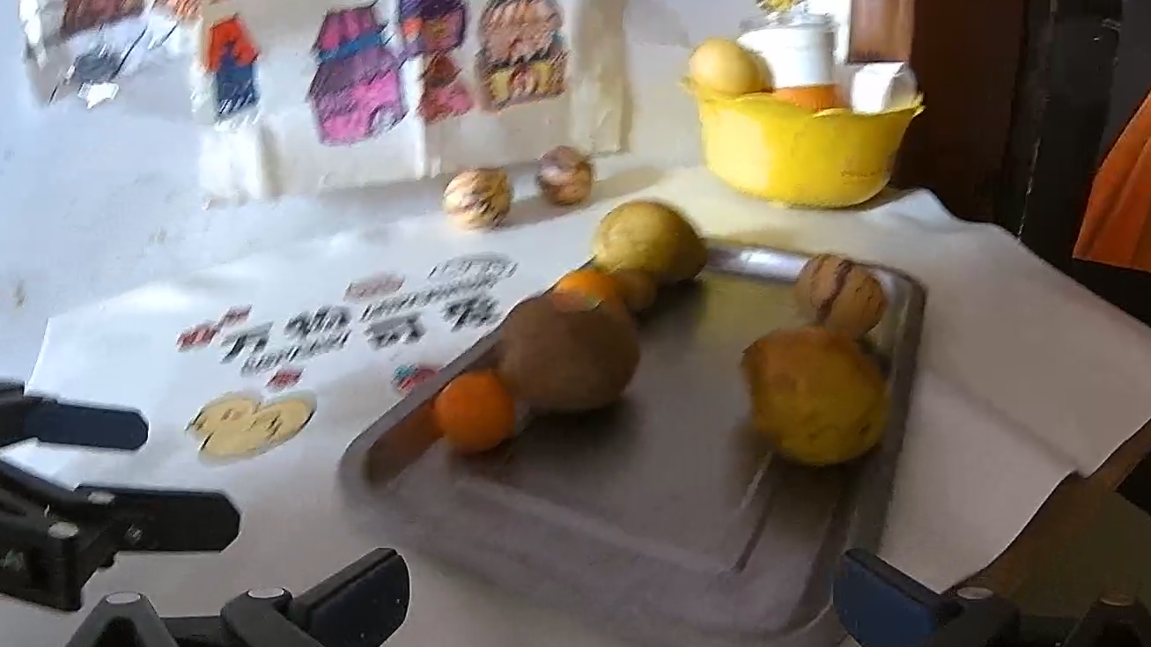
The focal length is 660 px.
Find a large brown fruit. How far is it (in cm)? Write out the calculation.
Pixel: (571, 351)
Edge pixels: (499, 352), (639, 352)
Size in pixels = 639 - 499 = 140 px
Physical size ≈ 6.1 cm
Distance from the camera = focal length × physical size / size in pixels = 660 × 6.1 / 140 = 28.8 cm
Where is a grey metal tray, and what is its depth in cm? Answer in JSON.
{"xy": [649, 514], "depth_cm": 24.6}
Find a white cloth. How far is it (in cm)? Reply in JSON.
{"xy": [1036, 379], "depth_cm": 32.0}
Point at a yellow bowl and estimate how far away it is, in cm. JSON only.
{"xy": [786, 153], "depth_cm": 48.0}
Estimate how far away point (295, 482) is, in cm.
25.8
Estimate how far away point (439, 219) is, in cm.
52.1
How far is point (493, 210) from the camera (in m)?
0.478
